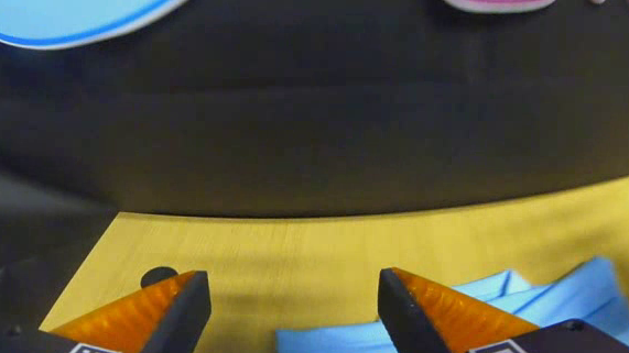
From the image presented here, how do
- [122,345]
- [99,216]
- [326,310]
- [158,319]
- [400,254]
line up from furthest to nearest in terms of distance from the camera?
[99,216] → [400,254] → [326,310] → [158,319] → [122,345]

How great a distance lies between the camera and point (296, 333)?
349 mm

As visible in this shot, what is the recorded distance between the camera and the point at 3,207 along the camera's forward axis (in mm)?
402

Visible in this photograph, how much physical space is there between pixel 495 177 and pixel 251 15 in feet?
1.114

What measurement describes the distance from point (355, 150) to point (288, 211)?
0.545 ft

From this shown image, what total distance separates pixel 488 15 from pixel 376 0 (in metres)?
0.086

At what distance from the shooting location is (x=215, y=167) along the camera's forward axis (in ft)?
1.186

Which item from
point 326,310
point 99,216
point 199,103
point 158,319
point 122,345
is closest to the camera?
point 122,345

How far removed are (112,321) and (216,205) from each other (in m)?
0.356

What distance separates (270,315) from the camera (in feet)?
1.231

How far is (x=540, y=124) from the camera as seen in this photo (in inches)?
11.98

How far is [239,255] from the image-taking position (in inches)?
17.92

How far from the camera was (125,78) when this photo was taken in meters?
0.249

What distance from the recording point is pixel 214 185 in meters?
0.397

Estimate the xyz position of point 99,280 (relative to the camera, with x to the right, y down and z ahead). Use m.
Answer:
(-0.289, 0.179, 0.410)

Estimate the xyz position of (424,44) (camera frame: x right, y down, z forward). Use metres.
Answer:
(0.081, -0.105, 0.232)

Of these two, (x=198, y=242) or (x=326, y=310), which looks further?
(x=198, y=242)

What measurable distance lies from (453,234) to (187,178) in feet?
1.119

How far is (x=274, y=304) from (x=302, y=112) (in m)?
0.253

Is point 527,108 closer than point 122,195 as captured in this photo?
Yes

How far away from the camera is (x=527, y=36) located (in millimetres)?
222

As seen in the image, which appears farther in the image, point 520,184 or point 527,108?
point 520,184

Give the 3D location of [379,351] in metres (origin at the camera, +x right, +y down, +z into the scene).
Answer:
(0.066, 0.204, 0.316)
